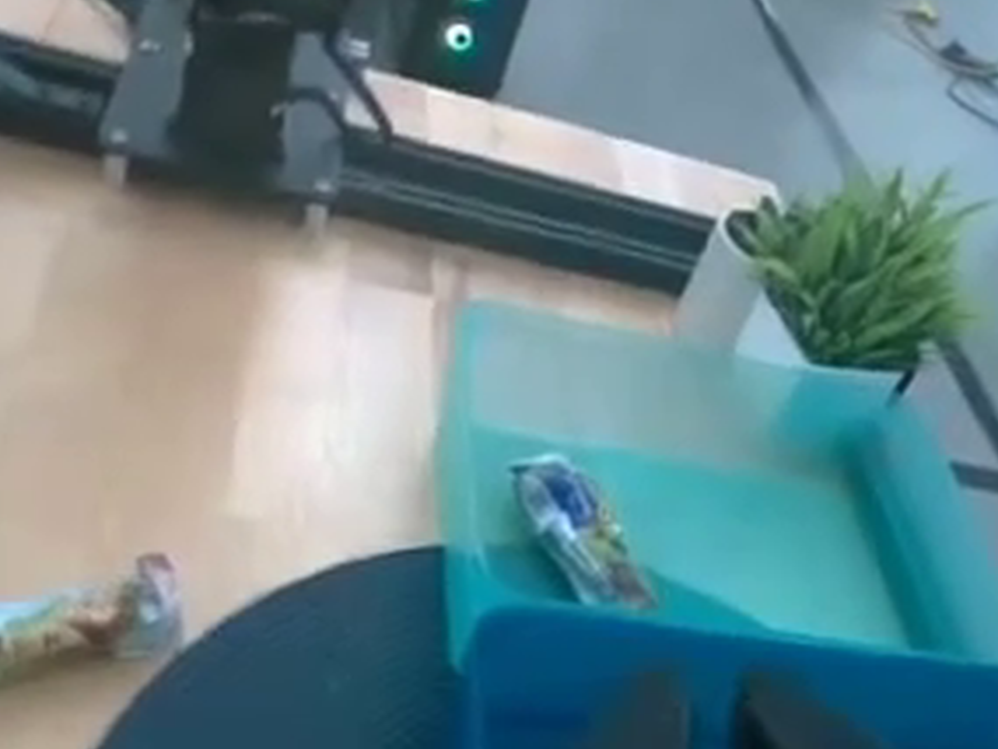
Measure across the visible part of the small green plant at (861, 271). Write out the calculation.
True size ≈ 10.2 cm
Edge pixels: (758, 271), (954, 271)
Apparent size = 954 - 758 = 196 px
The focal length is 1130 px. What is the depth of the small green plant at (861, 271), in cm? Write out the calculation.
Distance = focal length × true size / apparent size = 1130 × 10.2 / 196 = 58.8 cm
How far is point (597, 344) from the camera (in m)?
0.583
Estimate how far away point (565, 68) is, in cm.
341.5
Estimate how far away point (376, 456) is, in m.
0.549
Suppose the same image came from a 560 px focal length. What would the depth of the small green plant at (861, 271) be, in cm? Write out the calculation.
Distance = focal length × true size / apparent size = 560 × 10.2 / 196 = 29.1 cm
